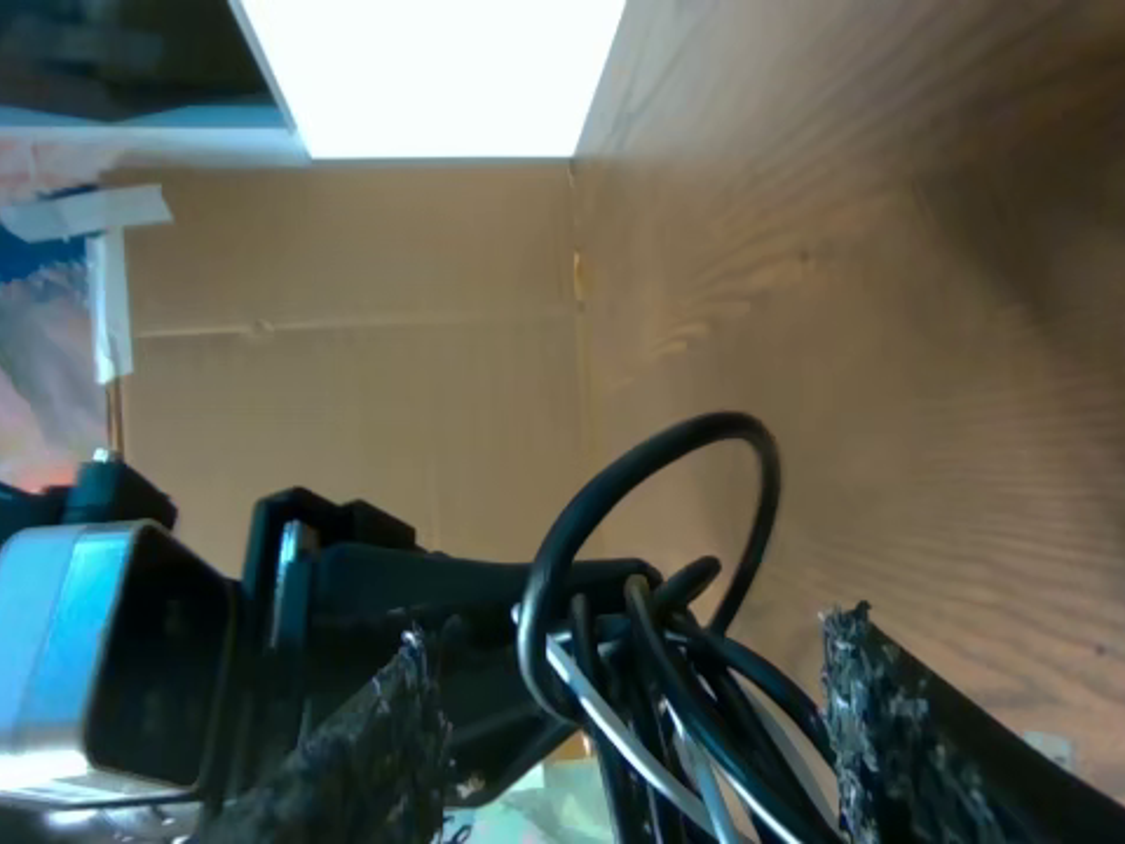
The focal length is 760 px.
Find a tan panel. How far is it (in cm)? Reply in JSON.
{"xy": [357, 308], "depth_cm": 98.7}
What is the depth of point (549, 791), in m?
1.011
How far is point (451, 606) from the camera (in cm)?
17.9
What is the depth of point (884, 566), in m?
0.339
